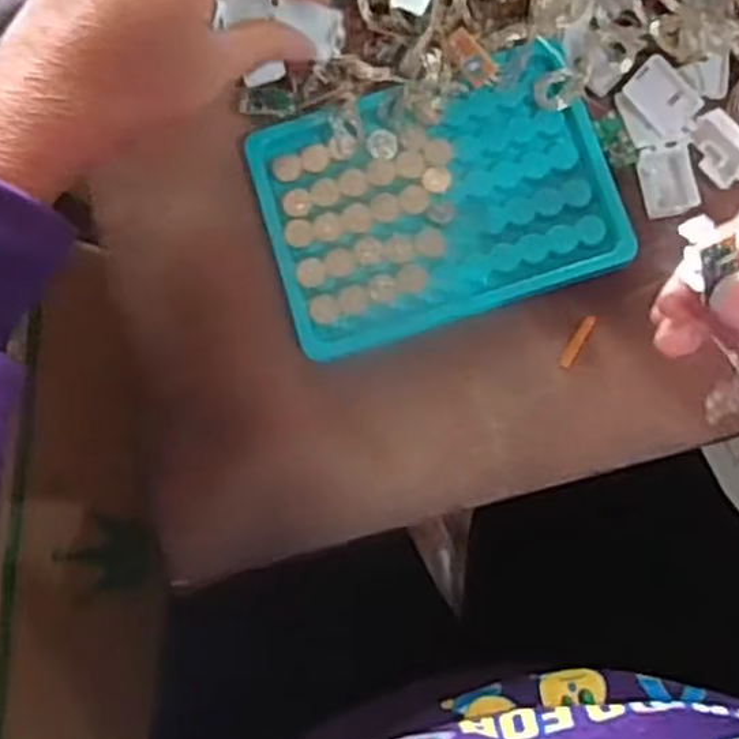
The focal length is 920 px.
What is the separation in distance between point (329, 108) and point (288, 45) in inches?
1.13

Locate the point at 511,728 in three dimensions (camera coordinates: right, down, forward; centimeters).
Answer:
(4.9, 12.4, 32.6)

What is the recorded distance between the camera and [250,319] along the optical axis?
360 mm

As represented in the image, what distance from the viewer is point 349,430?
355 millimetres

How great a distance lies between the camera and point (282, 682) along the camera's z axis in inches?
22.31

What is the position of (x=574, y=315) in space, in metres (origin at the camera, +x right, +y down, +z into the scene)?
(0.079, -0.021, 0.353)

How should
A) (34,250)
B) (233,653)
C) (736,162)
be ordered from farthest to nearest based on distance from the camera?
(233,653) → (736,162) → (34,250)

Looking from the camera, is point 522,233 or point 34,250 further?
point 522,233

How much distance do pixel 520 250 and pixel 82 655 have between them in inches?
17.06

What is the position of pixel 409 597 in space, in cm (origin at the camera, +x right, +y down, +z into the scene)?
(2.5, 14.2, 58.3)

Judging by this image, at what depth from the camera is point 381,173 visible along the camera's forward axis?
1.162ft

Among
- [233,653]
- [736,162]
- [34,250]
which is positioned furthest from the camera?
[233,653]

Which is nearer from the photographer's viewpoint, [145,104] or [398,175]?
[145,104]

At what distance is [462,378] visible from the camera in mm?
351

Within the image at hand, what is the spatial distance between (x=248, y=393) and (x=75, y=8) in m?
0.148

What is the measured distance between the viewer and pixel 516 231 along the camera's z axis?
35.1 centimetres

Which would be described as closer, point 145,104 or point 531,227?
point 145,104

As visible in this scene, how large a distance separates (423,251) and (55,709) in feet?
1.396

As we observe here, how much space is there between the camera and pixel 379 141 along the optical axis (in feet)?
1.169

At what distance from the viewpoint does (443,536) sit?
59.8cm

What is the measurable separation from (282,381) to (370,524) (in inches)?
2.51

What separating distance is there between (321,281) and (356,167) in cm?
4.8

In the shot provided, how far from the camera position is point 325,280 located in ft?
1.150
